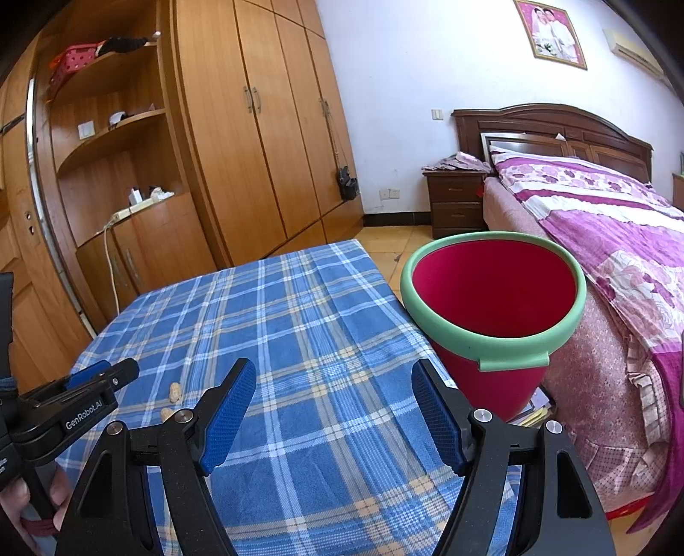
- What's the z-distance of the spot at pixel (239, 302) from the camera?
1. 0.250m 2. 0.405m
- 2.
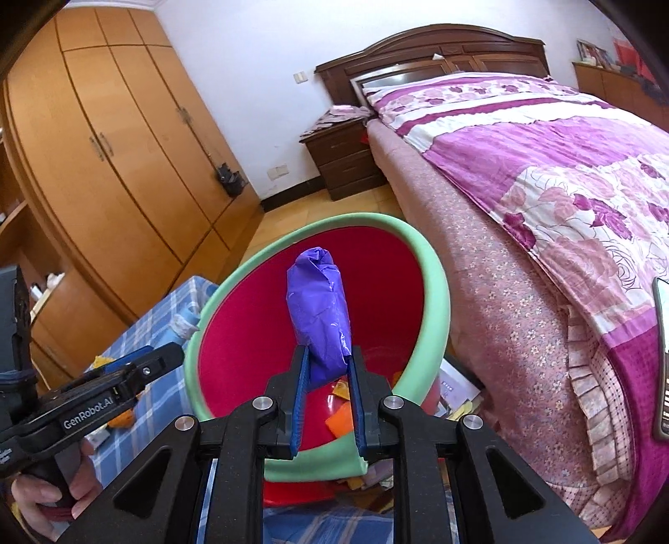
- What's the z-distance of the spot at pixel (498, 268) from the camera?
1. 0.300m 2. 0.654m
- 1.
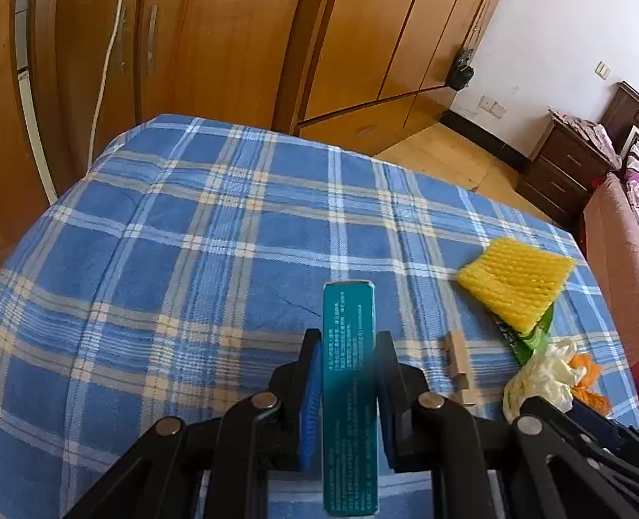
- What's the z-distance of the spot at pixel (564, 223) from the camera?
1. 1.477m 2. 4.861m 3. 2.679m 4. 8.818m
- 1.
